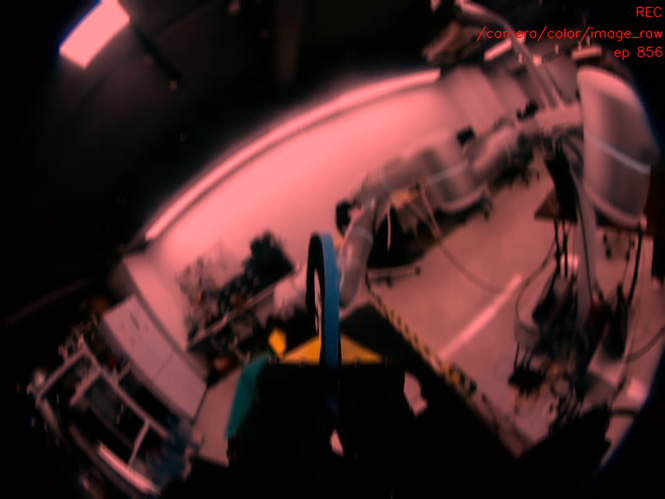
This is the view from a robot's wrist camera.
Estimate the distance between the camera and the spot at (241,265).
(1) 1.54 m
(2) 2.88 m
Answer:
2
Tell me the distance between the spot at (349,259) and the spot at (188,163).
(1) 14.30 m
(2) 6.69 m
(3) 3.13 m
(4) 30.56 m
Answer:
3
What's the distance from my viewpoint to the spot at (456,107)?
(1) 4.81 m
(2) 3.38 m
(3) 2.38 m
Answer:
2
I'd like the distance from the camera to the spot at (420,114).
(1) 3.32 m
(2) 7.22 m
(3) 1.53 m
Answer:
1
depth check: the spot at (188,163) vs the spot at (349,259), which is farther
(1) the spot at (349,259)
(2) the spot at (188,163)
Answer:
2
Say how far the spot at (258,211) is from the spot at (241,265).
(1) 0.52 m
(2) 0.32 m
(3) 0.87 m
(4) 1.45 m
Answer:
3
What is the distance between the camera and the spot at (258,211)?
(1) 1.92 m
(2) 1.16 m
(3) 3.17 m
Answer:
3
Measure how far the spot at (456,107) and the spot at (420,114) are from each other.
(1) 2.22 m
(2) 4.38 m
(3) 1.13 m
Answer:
3
